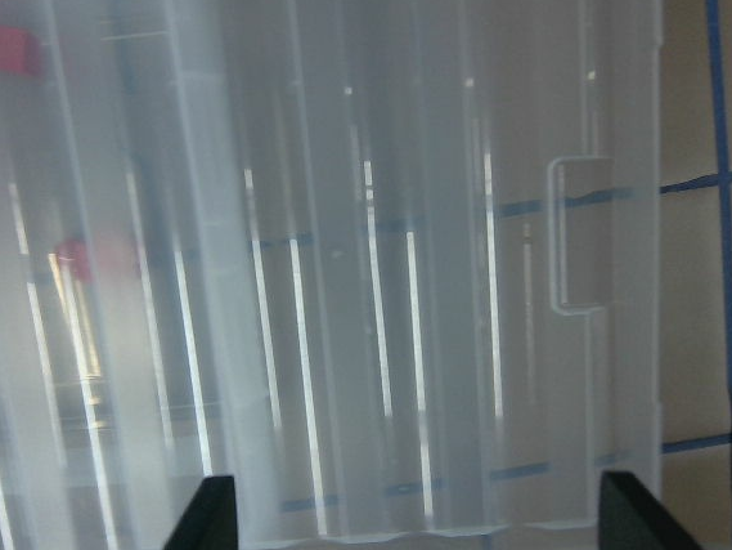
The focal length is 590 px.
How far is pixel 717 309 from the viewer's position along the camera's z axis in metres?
0.52

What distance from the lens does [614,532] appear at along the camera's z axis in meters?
0.14

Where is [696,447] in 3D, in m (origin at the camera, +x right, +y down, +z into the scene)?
(0.304, 0.159, 0.543)

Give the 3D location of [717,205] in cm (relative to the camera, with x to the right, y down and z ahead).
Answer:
(30.2, -6.0, 50.4)

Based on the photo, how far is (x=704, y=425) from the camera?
0.54 meters

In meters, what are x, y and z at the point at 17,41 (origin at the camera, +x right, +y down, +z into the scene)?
(-0.243, -0.163, 0.415)

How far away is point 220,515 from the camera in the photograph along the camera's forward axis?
0.433ft

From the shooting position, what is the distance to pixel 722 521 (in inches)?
21.87

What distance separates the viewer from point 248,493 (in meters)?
0.47

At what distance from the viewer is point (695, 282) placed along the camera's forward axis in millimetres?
516

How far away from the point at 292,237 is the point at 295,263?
19 mm

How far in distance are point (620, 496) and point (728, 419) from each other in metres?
0.50

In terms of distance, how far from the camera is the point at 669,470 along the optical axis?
0.55 metres

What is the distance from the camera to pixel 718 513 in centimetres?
55.4

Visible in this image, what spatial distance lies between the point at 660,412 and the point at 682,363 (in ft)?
0.16

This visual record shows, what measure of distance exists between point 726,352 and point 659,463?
0.12 metres
